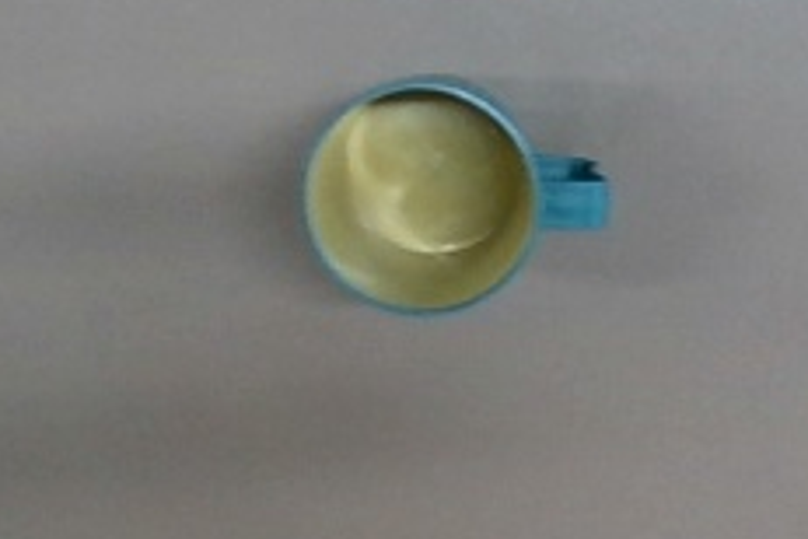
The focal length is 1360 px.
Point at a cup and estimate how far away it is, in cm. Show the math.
Location: (431, 197)
Endpoints: (320, 258), (523, 135)
Apparent size = sqrt((523 - 320)**2 + (258 - 135)**2) = 237 px
True size ~ 9.2 cm
Depth = focal length * true size / apparent size = 1360 * 9.2 / 237 = 52.8 cm
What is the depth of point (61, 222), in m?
0.566
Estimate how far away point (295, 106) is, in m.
0.555
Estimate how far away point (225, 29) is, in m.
0.549
